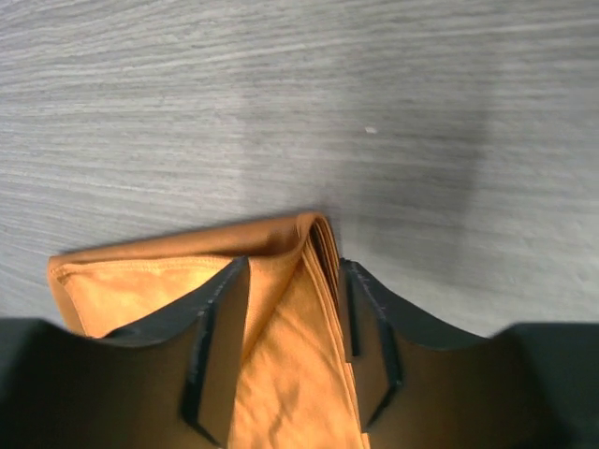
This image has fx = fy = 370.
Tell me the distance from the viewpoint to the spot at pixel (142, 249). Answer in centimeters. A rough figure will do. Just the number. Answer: 23
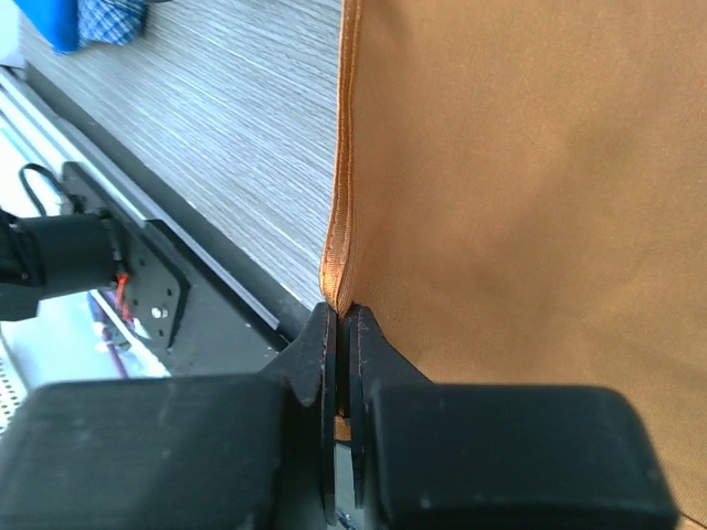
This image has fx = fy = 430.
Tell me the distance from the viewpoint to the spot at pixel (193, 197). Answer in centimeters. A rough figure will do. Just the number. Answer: 29
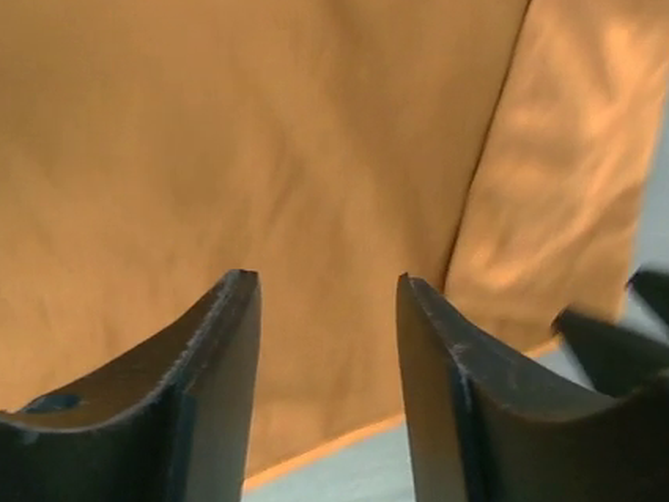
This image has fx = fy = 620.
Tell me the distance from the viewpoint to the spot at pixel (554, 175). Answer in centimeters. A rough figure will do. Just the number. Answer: 33
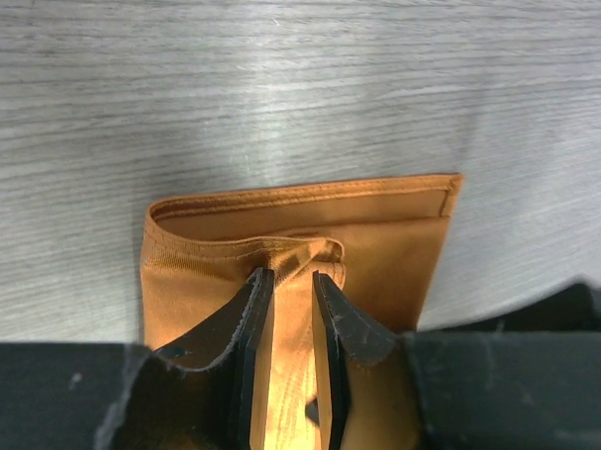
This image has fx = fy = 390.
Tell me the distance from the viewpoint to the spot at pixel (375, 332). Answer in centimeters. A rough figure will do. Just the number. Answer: 8
